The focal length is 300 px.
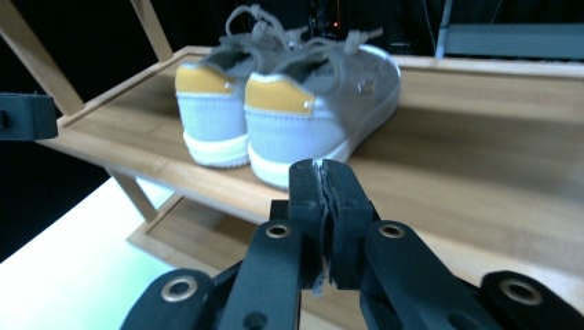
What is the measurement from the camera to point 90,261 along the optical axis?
0.40 metres

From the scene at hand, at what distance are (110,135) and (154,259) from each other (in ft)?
0.63

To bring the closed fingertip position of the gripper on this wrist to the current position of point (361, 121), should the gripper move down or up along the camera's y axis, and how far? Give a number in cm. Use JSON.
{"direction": "up", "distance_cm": 3.6}

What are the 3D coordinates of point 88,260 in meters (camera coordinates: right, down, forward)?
(-0.274, 0.129, 0.403)

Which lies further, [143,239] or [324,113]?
[143,239]

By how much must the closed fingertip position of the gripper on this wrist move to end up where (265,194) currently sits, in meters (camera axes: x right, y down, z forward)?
(-0.025, 0.009, 0.070)

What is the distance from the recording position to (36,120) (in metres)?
0.16

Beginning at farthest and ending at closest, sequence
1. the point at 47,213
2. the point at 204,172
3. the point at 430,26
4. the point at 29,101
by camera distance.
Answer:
1. the point at 430,26
2. the point at 47,213
3. the point at 204,172
4. the point at 29,101

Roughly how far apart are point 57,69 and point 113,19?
3.336 feet

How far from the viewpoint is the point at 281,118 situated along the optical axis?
15.7cm

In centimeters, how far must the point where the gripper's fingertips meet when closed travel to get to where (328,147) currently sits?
6.3

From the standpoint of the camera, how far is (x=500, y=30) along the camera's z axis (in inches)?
59.86

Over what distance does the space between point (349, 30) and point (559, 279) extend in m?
2.06

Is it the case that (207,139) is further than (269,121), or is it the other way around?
(207,139)

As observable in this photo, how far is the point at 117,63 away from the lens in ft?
3.80

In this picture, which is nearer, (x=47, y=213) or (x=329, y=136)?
(x=329, y=136)

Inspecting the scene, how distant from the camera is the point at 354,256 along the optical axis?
0.252 feet

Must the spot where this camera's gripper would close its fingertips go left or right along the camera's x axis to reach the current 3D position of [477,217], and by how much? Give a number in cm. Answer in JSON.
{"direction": "right", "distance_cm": 8.6}

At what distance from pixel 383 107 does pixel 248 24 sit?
1.55 metres

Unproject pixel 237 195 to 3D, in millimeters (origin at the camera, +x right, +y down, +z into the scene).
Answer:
(-33, 19, 185)

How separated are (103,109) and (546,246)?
14.81 inches

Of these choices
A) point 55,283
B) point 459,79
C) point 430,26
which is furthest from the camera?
point 430,26

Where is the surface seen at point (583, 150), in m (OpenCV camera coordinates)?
(0.172, -0.009, 0.175)

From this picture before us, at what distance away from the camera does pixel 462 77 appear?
257 millimetres

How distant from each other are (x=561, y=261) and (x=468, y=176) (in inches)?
2.33

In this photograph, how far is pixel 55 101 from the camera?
0.30 m

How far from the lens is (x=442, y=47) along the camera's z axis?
164.3 cm
